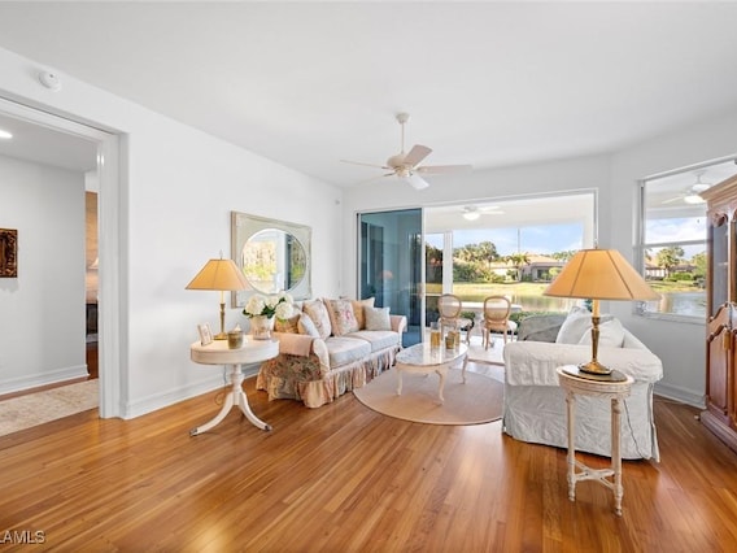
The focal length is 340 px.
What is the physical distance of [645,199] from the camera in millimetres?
4092

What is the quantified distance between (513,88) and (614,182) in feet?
7.94

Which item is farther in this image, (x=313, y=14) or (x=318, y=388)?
(x=318, y=388)

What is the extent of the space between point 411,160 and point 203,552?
303 cm

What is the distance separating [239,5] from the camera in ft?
6.47

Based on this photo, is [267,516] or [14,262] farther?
[14,262]

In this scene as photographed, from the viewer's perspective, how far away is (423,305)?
5723mm

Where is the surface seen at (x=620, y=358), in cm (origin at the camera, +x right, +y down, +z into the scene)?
(178, 58, 240)

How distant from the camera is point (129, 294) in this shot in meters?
3.09

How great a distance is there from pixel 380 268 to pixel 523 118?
10.9ft

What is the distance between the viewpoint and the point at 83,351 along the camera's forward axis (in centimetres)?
442

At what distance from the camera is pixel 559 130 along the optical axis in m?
3.66

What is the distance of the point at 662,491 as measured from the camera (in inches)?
81.7

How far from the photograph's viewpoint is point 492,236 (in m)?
8.43

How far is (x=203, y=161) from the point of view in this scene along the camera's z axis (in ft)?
12.4

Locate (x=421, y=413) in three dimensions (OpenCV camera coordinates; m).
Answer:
(0.50, 1.29, 3.21)

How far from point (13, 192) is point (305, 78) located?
3.69 m

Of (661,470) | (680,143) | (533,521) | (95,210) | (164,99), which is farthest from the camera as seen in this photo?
(95,210)

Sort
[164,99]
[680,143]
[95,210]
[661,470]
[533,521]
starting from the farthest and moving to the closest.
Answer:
[95,210] > [680,143] > [164,99] > [661,470] > [533,521]

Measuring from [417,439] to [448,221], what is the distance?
21.0 feet

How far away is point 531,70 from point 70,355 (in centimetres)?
580

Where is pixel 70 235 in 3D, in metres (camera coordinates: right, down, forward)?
(-3.68, -0.51, 4.27)

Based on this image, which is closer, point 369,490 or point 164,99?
point 369,490
